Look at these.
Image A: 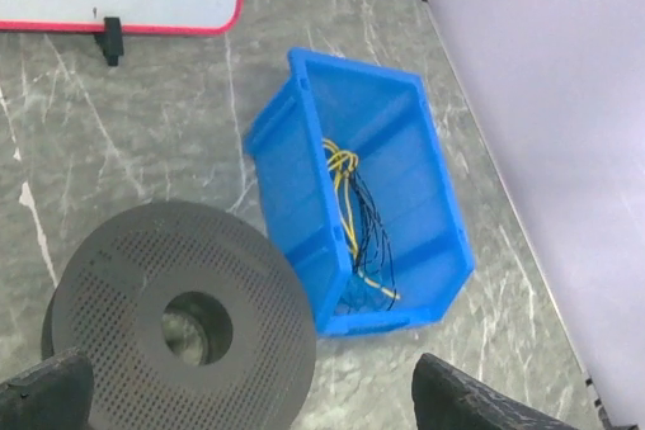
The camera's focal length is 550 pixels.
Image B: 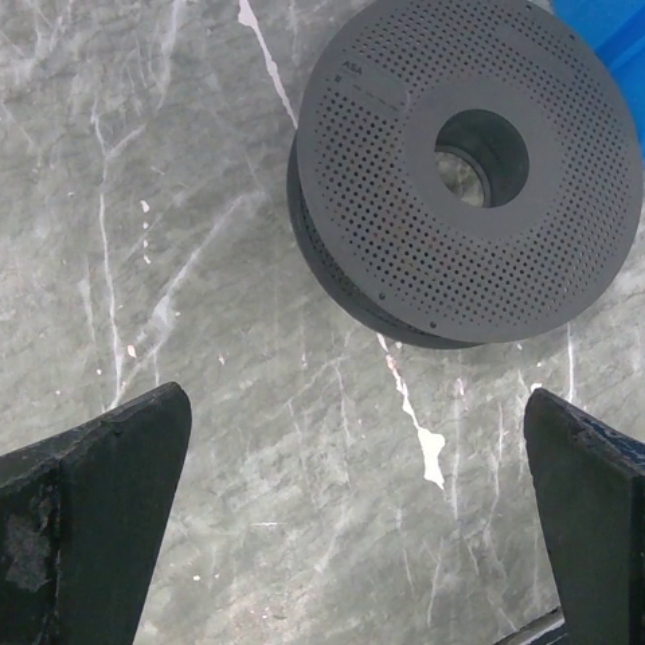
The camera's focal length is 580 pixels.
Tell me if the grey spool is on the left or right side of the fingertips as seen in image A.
left
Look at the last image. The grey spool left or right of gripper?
right
